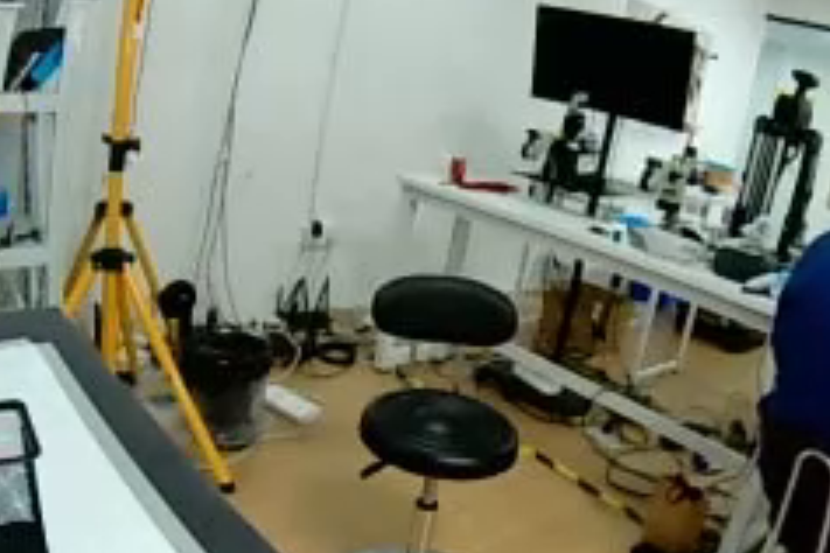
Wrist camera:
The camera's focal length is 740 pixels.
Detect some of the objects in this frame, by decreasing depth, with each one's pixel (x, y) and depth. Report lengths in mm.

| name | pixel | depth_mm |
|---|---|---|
| black monitor | [625, 68] | 2352 |
| black trash can | [225, 372] | 1897 |

